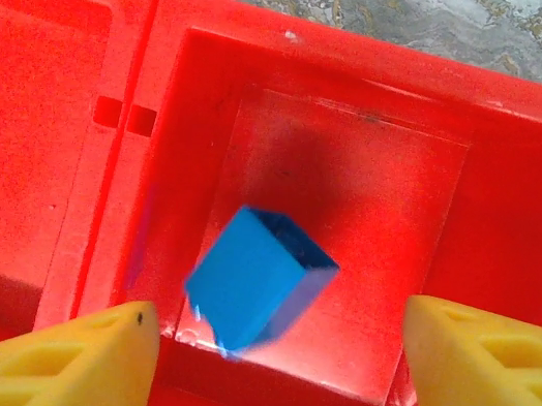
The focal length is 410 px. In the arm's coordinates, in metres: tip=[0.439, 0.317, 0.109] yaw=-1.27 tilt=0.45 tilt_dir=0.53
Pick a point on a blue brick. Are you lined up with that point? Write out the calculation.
Blue brick: pixel (265, 271)
Where the gripper would land: (290, 282)
Offset right in the image ~ -0.009 m
Offset up in the image ~ 0.003 m
Image right, in the arm's axes = (cos(yaw), sin(yaw)) = (cos(-1.27), sin(-1.27)) = (0.296, -0.955)
Image up, in the arm's axes = (-sin(yaw), cos(yaw)) = (0.955, 0.296)
Move = offset right * image right + offset up * image up = -0.009 * (0.296, -0.955) + 0.003 * (0.955, 0.296) = (0.000, 0.009) m
New position = tip + move = (0.439, 0.317) + (0.000, 0.009) = (0.439, 0.326) m
Length of the move = sqrt(0.000**2 + 0.009**2) = 0.009 m
Lined up (within 0.02 m)? 0.009 < 0.02, so yes
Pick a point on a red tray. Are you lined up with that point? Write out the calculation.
Red tray: pixel (46, 31)
Where the gripper would land: (290, 282)
Offset right in the image ~ -0.114 m
Offset up in the image ~ 0.098 m
Image right, in the arm's axes = (cos(yaw), sin(yaw)) = (cos(-1.27), sin(-1.27)) = (0.296, -0.955)
Image up, in the arm's axes = (-sin(yaw), cos(yaw)) = (0.955, 0.296)
Move = offset right * image right + offset up * image up = -0.114 * (0.296, -0.955) + 0.098 * (0.955, 0.296) = (0.060, 0.138) m
New position = tip + move = (0.439, 0.317) + (0.060, 0.138) = (0.499, 0.455) m
Length of the move = sqrt(0.060**2 + 0.138**2) = 0.150 m
Lined up (within 0.02 m)? 0.150 >= 0.02, so no
